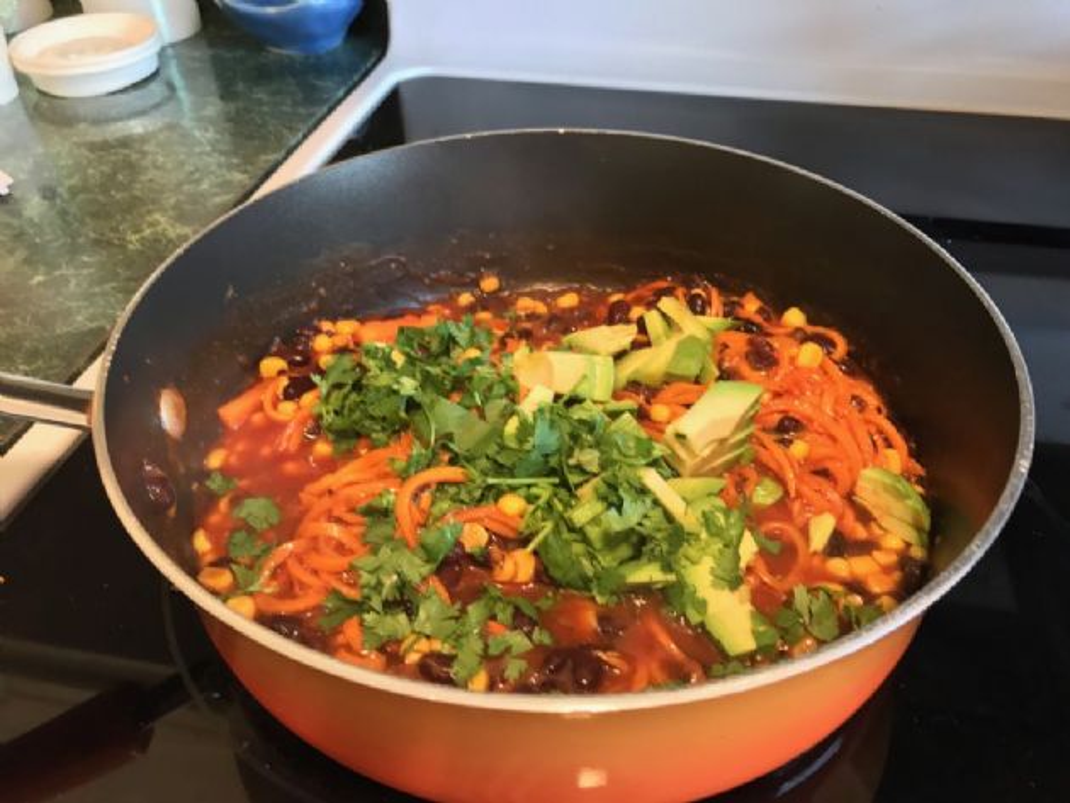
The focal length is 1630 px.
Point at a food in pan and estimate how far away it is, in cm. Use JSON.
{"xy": [564, 489], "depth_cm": 59.2}
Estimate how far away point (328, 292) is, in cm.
70.6
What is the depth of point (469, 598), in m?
0.577
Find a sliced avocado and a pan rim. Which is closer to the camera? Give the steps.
Sliced avocado: pixel (722, 608), depth: about 55.9 cm
Pan rim: pixel (622, 698), depth: about 44.5 cm
Compare the depths: 44.5 < 55.9
Answer: pan rim
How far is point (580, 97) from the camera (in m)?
0.818
